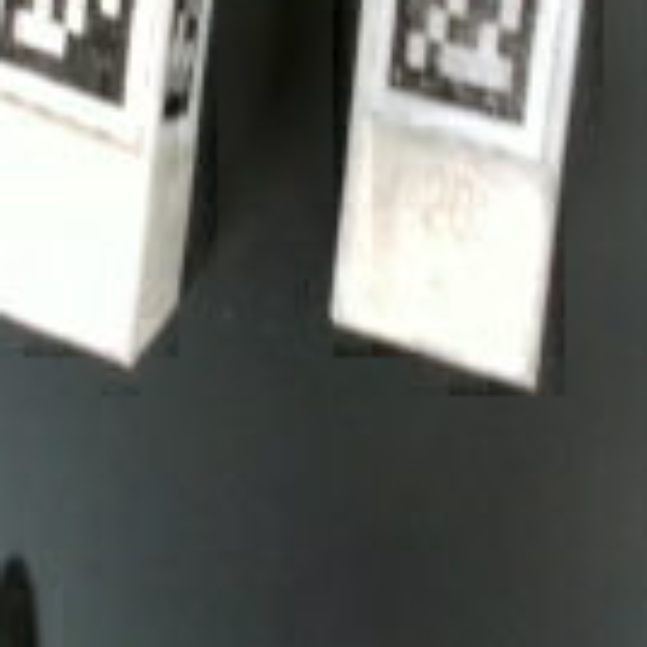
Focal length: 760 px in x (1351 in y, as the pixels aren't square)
Check whether the distance from the camera to point <74, 499> exceeds 30 centimeters. Write 1 for yes and 0 for no.
0

point <89, 36> further from lens than point <263, 45>
Write 1 for yes and 0 for no.
0

distance camera point <16, 364>
Measure in cm. Answer in a sentence.
The estimated depth of point <16, 364> from the camera is 14.7 centimeters.

distance from camera to point <287, 605> (cm)? Answer in a sentence.
The distance from the camera to point <287, 605> is 15.1 centimeters.

